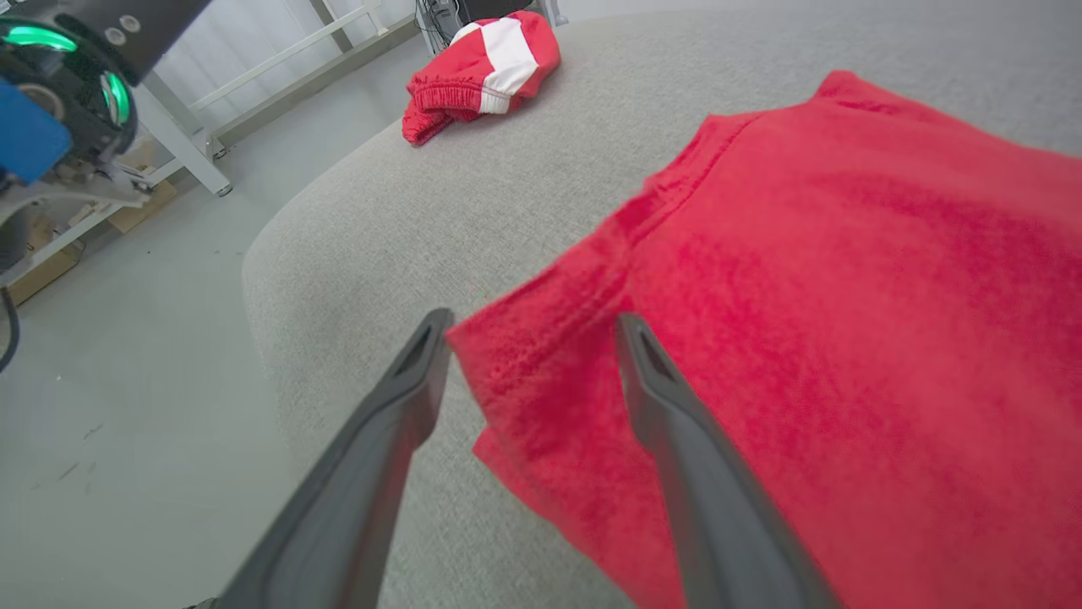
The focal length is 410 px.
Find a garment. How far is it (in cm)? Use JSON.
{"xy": [478, 87], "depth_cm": 29.4}
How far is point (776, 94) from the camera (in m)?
0.216
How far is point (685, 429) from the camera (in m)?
0.073
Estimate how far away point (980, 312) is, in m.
0.094
